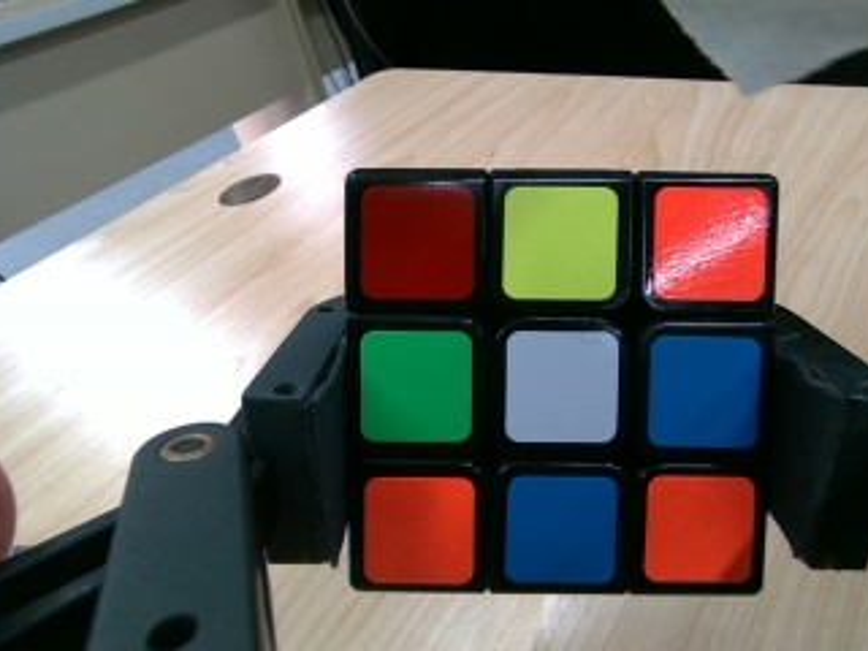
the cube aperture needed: 0.058 meters.
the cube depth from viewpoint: 0.080 meters.
